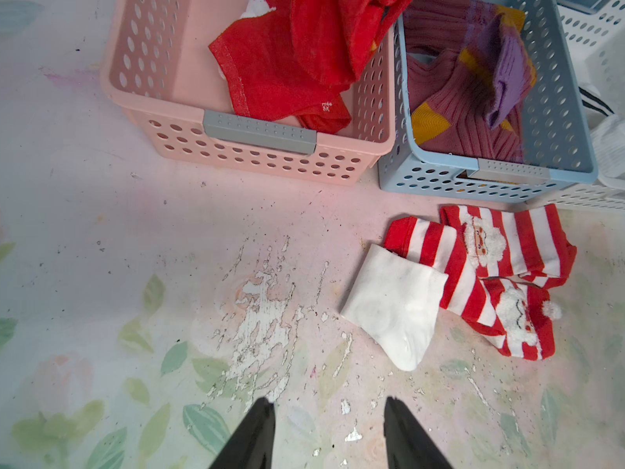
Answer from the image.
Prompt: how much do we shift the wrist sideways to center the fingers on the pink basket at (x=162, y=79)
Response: 15.6 cm to the left

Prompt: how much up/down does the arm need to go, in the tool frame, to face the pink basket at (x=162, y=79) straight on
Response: 11.1 cm up

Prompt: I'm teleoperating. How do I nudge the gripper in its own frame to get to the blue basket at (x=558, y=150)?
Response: 25.6 cm to the right; 4.8 cm up; 24.7 cm forward

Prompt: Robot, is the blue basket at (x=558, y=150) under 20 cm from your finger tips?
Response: no

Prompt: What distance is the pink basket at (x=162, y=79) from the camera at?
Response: 24.5 cm

